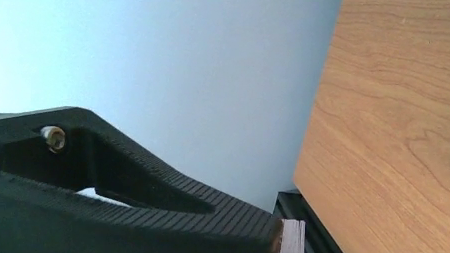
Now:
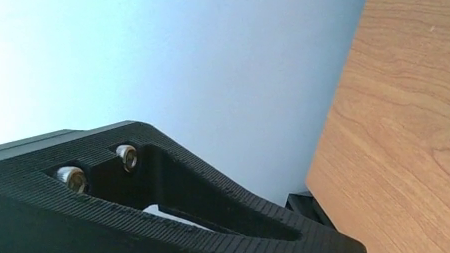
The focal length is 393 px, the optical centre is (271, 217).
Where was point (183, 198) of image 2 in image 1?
moved
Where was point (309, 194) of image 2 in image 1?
[297, 191]
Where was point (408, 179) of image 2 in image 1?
[386, 170]
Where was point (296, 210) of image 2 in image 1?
[285, 207]
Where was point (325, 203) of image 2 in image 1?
[311, 199]
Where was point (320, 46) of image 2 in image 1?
[301, 44]
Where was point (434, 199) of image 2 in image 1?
[410, 188]
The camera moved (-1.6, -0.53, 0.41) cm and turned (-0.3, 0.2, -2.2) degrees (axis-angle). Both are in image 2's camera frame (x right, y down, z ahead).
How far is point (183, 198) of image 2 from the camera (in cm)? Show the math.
In image 1: it moved, so can't triangulate
Depth ≈ 10.7 cm
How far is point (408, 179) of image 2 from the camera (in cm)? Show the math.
In image 1: (386, 170)
Lens distortion: small
Corrected for the turn = (386, 170) rotated by (0.3, -0.2, 2.2) degrees = (386, 172)
Parallax in x = 386 - 408 = -22 px
Pixels from centre = 386 - 271 = 115 px
Depth = (focal length * move right - pixels from centre * move ahead) / parallax = (393 * (-1.6) - 115 * 0.41) / (-22) = (-628.8 - 47.15) / (-22) = -675.95 / (-22) = 30.7 cm
